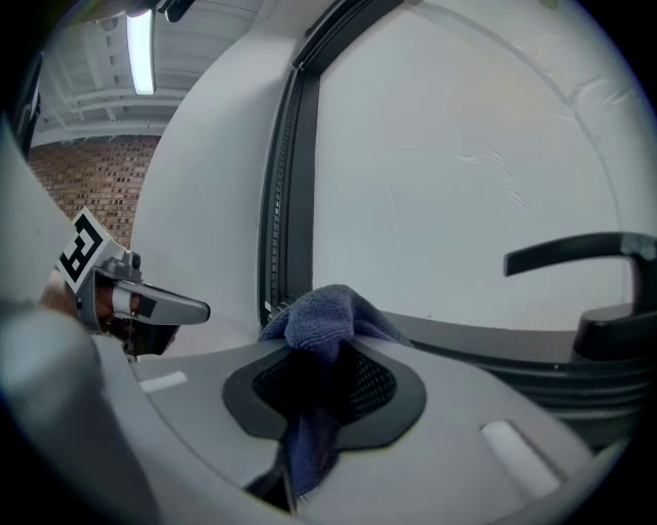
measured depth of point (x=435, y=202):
0.131 m
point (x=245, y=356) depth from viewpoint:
0.064 m
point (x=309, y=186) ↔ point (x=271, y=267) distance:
0.188 m
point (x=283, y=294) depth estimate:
0.272 m
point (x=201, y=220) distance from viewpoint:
0.265 m
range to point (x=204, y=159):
0.257 m
